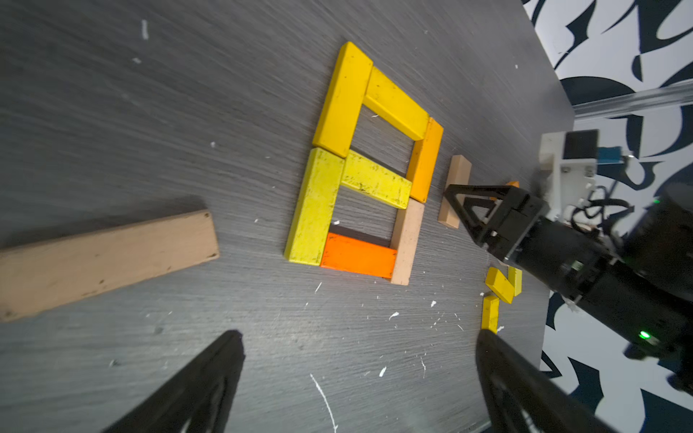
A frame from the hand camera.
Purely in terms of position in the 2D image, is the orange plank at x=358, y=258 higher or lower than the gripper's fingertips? higher
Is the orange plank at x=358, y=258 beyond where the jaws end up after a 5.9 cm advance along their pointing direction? yes
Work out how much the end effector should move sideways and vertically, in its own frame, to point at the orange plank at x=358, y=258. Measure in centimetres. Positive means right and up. (+0.6, -5.5)
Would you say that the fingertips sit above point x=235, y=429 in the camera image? yes
